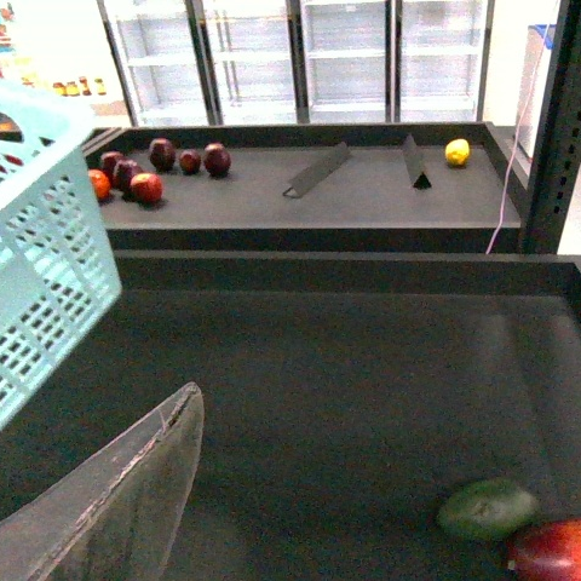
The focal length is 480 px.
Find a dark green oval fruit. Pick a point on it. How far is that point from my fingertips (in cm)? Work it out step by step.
Where the fingertips would meet: pixel (398, 405), depth ~ 10.0 cm
Dark green oval fruit: pixel (489, 507), depth ~ 46.7 cm
Forward = object depth - fingertip depth = 46.7 - 10.0 = 36.7 cm
Right of the fingertips ~ 11.8 cm
Down from the fingertips ~ 18.3 cm
Distance = sqrt(forward**2 + right**2 + down**2) = sqrt(36.7**2 + 11.8**2 + 18.3**2) = 42.7 cm
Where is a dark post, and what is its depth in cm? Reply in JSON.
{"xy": [574, 121], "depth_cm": 71.5}
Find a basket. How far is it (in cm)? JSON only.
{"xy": [33, 279], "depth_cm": 34.1}
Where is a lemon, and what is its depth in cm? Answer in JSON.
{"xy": [458, 153], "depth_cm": 138.0}
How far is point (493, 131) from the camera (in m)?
1.476
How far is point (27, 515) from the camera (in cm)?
6.5
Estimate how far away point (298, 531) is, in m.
0.496
